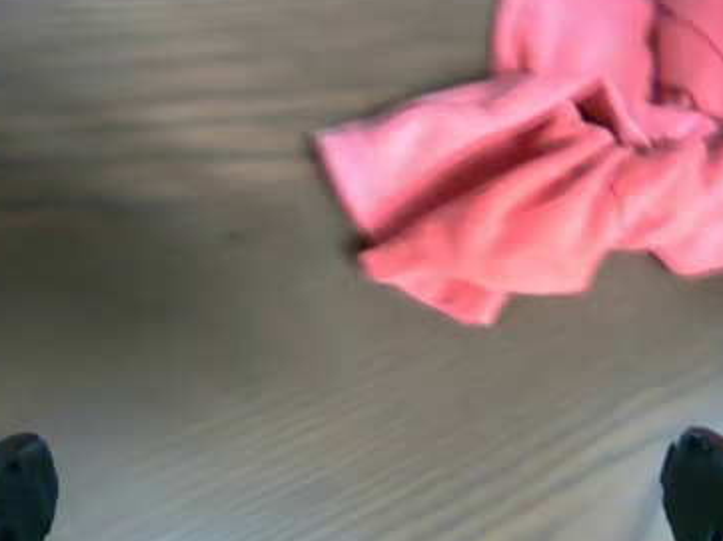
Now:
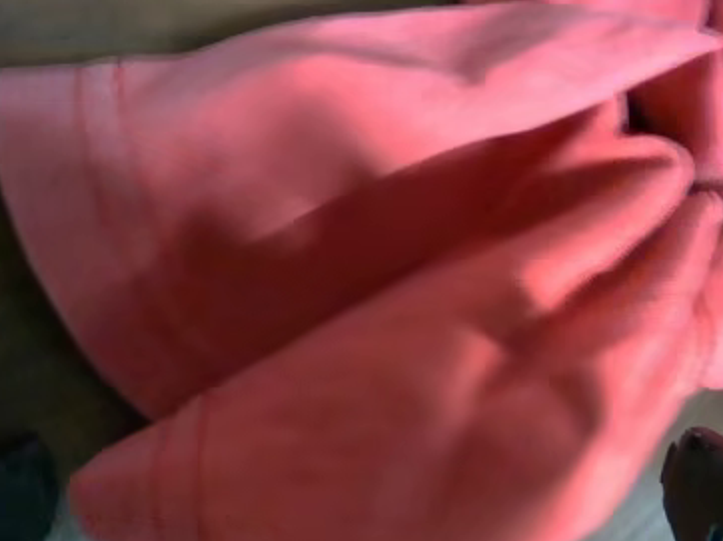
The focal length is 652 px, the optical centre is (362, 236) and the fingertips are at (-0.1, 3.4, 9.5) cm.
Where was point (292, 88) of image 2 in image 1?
[415, 123]
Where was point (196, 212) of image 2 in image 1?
[393, 172]
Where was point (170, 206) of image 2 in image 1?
[384, 171]
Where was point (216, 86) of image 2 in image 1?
[388, 125]
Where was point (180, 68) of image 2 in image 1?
[371, 122]
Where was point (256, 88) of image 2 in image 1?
[402, 125]
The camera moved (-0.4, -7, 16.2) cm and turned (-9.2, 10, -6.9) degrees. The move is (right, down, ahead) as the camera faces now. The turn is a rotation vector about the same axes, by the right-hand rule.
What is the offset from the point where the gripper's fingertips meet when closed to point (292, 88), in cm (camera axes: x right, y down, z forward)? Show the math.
Match in image 1: (415, 123)
Lens distortion: small
Corrected for the turn = (415, 123) rotated by (9.2, -10, 6.9) degrees = (321, 12)
Parallax in y = 12 − 88 = -76 px
Pixels from centre = 12 − 236 = -224 px
Depth = (focal length × move down − pixels from centre × move ahead) ÷ parallax = (652 × (-7) − (-224) × 16.2) ÷ (-76) = (-4564 − (-3628.8)) ÷ (-76) = -935.2 ÷ (-76) = 12.3 cm
Right of the camera = (x − centre x) × depth ÷ focal length = (292 − 362) × 12.3 ÷ 652 = -1.3 cm
Down from the camera = (y − centre y) × depth ÷ focal length = (88 − 236) × 12.3 ÷ 652 = -2.8 cm
From the fingertips = (right, down, depth) − fingertips = (-1.3, -2.8, 12.3) − (-0.1, 3.4, 9.5) = (-1.2, -6.2, 2.8) cm
Between the fingers? no
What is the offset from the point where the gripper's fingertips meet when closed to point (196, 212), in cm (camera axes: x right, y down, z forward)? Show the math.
Match in image 1: (393, 172)
Lens distortion: small
Corrected for the turn = (393, 172) rotated by (9.2, -10, 6.9) degrees = (292, 60)
Parallax in y = 60 − 212 = -152 px
Pixels from centre = 60 − 236 = -176 px
Depth = (focal length × move down − pixels from centre × move ahead) ÷ parallax = (652 × (-7) − (-176) × 16.2) ÷ (-152) = (-4564 − (-2851.2)) ÷ (-152) = -1712.8 ÷ (-152) = 11.3 cm
Right of the camera = (x − centre x) × depth ÷ focal length = (196 − 362) × 11.3 ÷ 652 = -2.9 cm
Down from the camera = (y − centre y) × depth ÷ focal length = (212 − 236) × 11.3 ÷ 652 = -0.4 cm
From the fingertips = (right, down, depth) − fingertips = (-2.9, -0.4, 11.3) − (-0.1, 3.4, 9.5) = (-2.8, -3.8, 1.8) cm
Between the fingers? no
